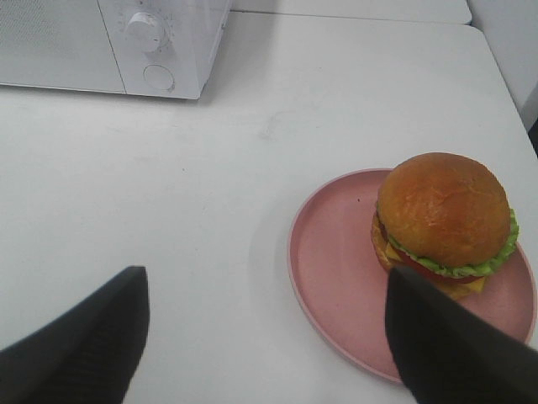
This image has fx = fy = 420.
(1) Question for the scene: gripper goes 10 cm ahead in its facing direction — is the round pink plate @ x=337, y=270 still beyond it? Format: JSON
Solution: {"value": true}
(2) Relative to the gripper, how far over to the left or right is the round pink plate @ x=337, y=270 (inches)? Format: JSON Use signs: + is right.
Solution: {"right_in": 2.6}
